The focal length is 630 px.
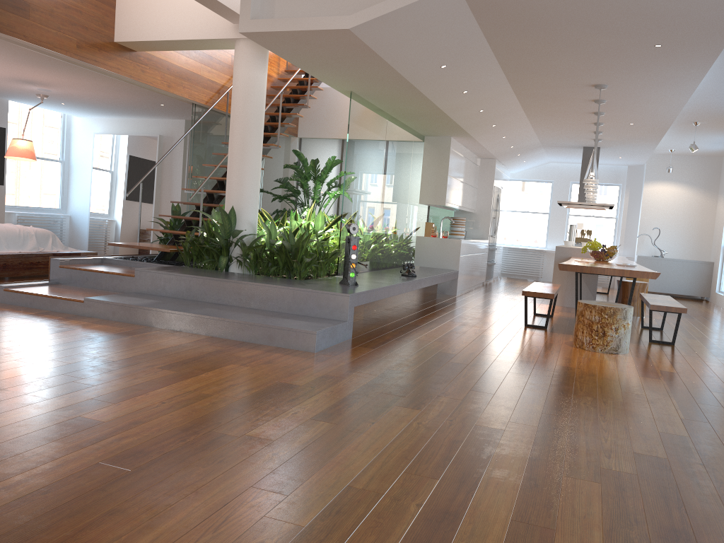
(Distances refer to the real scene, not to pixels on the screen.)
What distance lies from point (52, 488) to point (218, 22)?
4987mm

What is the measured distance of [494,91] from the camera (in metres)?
6.79

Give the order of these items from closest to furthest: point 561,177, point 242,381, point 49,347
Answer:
point 242,381
point 49,347
point 561,177

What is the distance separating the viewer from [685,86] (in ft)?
20.3

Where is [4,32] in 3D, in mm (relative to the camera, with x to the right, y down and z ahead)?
(-2980, -1996, 5228)

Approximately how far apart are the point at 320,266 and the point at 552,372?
96.1 inches

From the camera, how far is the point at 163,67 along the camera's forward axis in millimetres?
7136

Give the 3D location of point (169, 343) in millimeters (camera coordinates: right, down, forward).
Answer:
(-1337, 503, 4350)

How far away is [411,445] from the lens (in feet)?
8.88

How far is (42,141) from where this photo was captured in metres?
10.3

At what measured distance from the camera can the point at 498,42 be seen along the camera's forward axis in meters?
5.24

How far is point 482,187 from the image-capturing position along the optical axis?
446 inches

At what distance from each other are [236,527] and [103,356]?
231 centimetres

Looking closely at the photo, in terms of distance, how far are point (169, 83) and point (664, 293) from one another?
955cm

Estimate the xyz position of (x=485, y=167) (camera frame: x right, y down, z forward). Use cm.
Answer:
(222, -188, 1130)

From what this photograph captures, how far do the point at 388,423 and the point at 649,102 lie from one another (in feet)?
18.7

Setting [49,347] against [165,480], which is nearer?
[165,480]

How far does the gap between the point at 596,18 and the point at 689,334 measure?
4.02m

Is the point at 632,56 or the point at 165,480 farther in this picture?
the point at 632,56

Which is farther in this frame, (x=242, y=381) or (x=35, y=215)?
(x=35, y=215)

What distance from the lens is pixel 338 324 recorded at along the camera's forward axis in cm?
482

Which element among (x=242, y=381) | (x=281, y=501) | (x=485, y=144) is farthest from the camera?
(x=485, y=144)

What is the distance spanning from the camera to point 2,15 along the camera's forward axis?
5.20m
